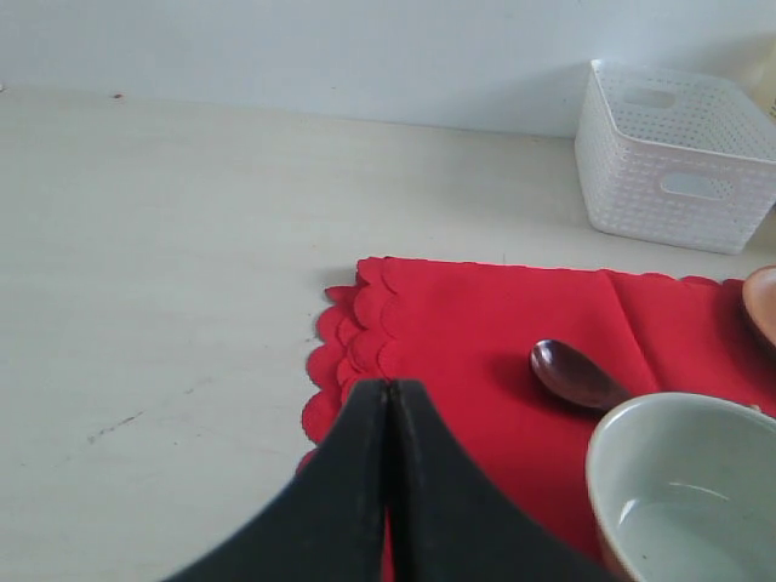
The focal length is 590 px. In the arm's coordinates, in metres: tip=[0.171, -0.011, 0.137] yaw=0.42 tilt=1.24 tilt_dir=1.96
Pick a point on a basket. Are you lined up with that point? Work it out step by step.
Basket: at (674, 148)
Where the gripper would land if lowered straight down: below the image
Offset right in the image ≈ 0.222 m
Offset up in the image ≈ 0.327 m
Image right, in the arm's axes = (cos(yaw), sin(yaw)) = (cos(0.42), sin(0.42)) = (0.913, 0.408)
Image up, in the arm's axes = (-sin(yaw), cos(yaw)) = (-0.408, 0.913)
Move = offset right * image right + offset up * image up = 0.222 * (0.913, 0.408) + 0.327 * (-0.408, 0.913) = (0.069, 0.389) m
New position = tip + move = (0.171, -0.011) + (0.069, 0.389) = (0.240, 0.378) m
Length of the move = sqrt(0.069^2 + 0.389^2) = 0.395 m
Lined up (within 0.02 m)? 0.395 >= 0.02, so no
